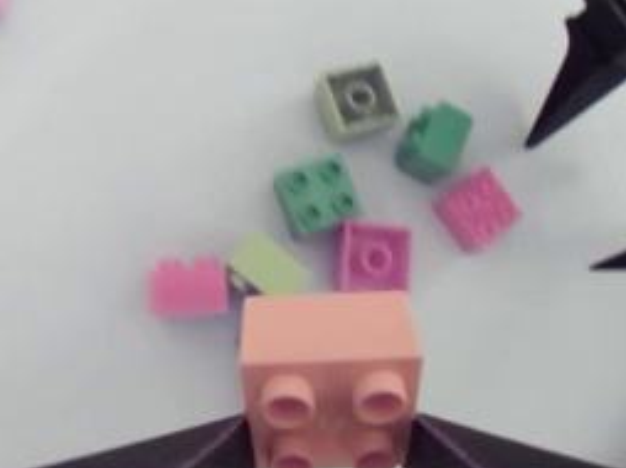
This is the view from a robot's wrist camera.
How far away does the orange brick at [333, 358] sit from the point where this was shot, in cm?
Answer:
9.6 cm.
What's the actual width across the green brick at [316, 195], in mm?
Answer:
34 mm.
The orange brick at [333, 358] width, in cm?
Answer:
3.1 cm.
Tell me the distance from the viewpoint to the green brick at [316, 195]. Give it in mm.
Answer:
248 mm.
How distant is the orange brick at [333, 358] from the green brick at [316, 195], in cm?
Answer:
16.0 cm.
